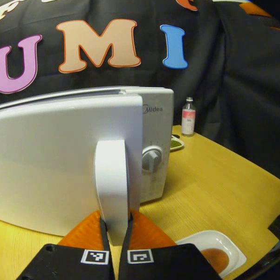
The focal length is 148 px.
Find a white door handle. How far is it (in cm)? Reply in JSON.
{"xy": [110, 184], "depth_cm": 9.0}
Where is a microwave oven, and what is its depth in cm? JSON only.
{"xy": [157, 147], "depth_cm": 21.1}
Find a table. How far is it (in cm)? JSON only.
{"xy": [216, 184], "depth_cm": 30.5}
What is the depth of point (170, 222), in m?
0.23
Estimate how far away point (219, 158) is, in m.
0.41
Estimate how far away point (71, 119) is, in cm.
9.7
